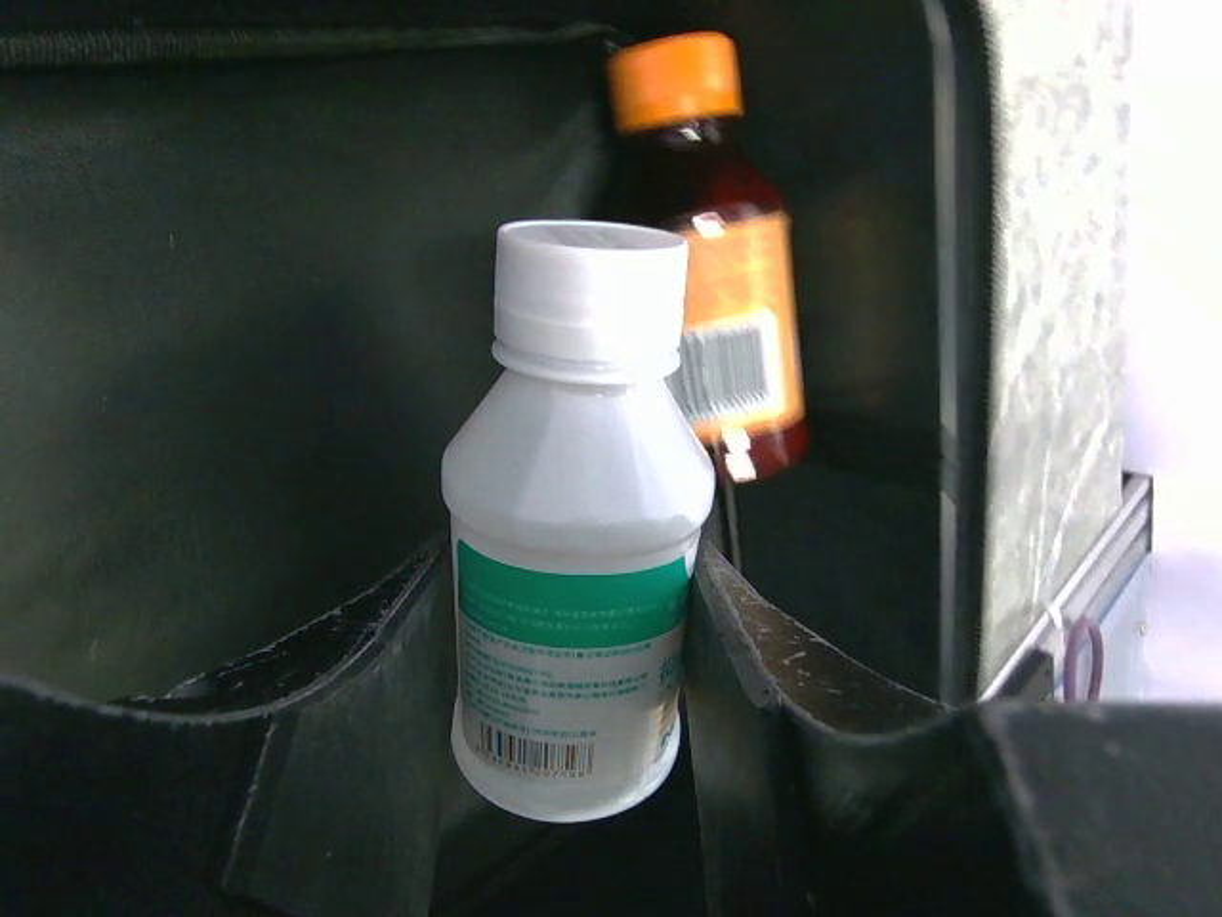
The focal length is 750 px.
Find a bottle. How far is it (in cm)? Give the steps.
Pixel: (575, 472)
Edges: (451, 522), (703, 522)
Span in pixels = 703 − 451 = 252 px
True span ≈ 3.9 cm
Depth = focal length × true span / span in pixels = 750 × 3.9 / 252 = 11.6 cm
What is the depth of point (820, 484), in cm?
20.8
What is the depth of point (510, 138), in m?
0.171
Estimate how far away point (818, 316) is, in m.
0.187
